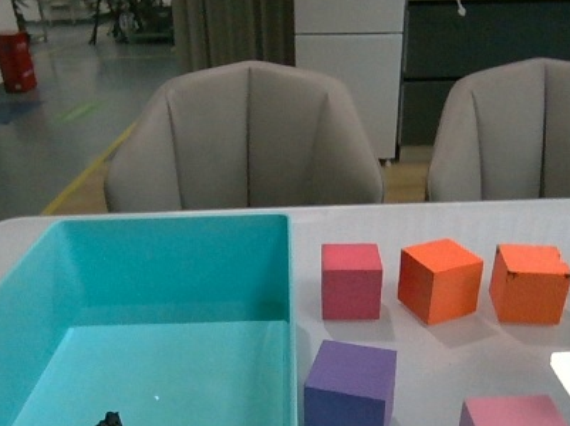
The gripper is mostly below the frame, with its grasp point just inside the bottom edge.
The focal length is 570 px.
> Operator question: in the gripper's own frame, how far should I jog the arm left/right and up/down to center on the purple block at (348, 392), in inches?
1.3 in to the right and 7.3 in down
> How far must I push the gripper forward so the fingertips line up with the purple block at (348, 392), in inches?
8.9 in
